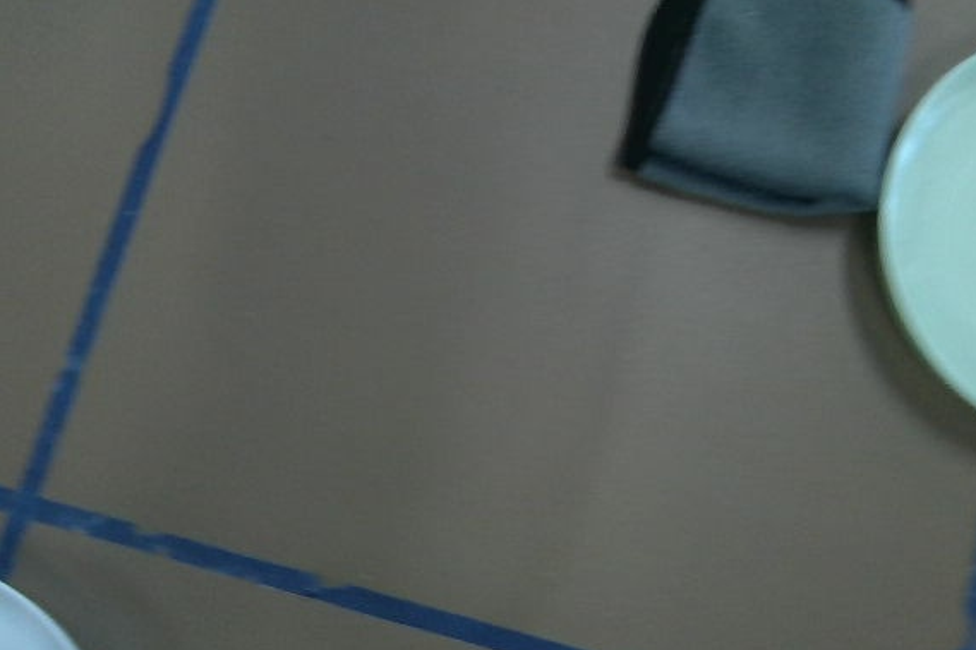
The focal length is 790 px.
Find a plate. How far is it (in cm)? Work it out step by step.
Pixel: (963, 177)
Edge pixels: (960, 66), (960, 393)
Apparent size = 393 - 66 = 327 px
Physical size ≈ 14.8 cm
Distance = focal length × physical size / apparent size = 790 × 14.8 / 327 = 35.8 cm
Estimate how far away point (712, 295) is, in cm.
34.9
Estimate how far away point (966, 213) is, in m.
0.354
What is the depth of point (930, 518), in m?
0.337
